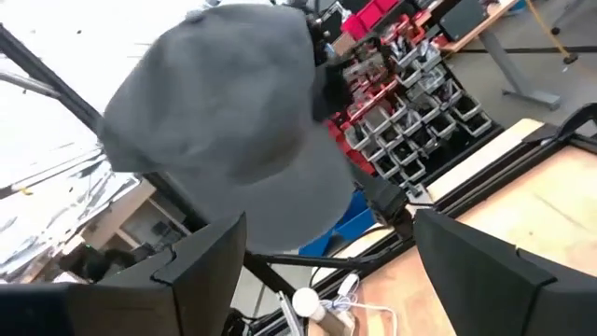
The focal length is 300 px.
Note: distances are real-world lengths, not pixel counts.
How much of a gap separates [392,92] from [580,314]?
8.522ft

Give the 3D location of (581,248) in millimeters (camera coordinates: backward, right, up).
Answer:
(-458, 433, -120)

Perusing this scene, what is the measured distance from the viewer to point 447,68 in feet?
7.67

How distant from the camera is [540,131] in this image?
0.68 metres

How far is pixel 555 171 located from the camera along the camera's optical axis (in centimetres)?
59.9

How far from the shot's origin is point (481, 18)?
7.086 ft

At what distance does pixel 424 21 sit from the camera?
2340 millimetres

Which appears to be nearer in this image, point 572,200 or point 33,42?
point 572,200

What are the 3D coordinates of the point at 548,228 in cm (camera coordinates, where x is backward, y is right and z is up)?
(-51.9, 43.5, -10.1)

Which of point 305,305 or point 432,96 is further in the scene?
point 432,96

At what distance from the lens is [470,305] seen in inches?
2.99

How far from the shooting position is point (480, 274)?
72 mm

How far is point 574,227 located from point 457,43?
2.17m

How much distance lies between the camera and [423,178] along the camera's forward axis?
97.15 inches

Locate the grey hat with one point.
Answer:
(224, 121)

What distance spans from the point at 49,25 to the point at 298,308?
3.33 metres

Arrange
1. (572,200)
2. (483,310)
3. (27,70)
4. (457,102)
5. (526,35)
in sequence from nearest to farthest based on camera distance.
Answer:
(483,310) < (572,200) < (27,70) < (457,102) < (526,35)

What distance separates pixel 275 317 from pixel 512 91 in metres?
3.02
